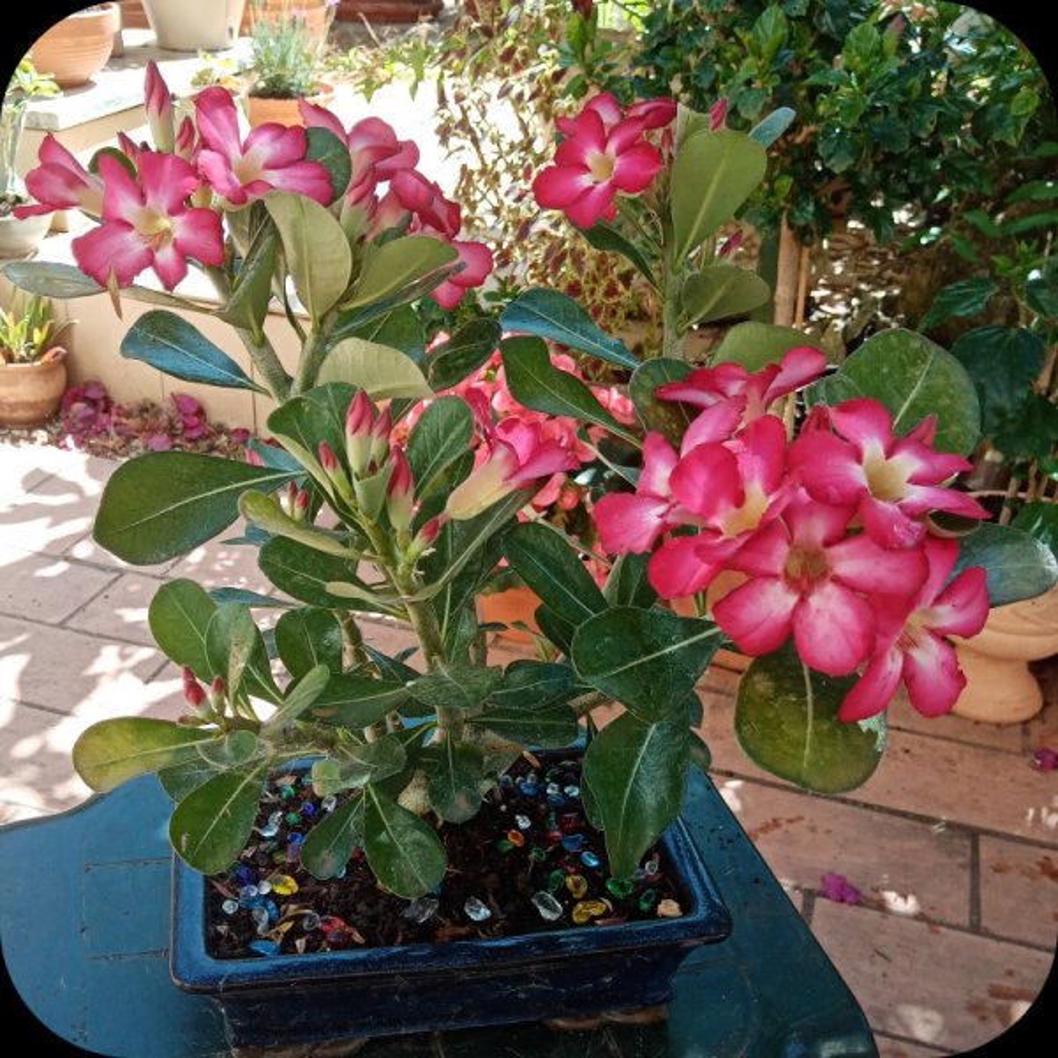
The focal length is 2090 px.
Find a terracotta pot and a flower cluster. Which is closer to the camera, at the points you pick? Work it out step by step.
Terracotta pot: at (283, 108), depth ≈ 321.7 cm
Flower cluster: at (808, 531), depth ≈ 80.0 cm
Comparison: 80.0 < 321.7
Closer to the camera: flower cluster
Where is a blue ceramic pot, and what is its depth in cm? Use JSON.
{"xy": [447, 968], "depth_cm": 96.6}
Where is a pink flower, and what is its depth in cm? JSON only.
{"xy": [813, 588], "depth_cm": 80.3}
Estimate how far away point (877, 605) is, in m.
0.805
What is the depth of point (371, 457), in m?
0.852
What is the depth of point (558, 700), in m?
0.977
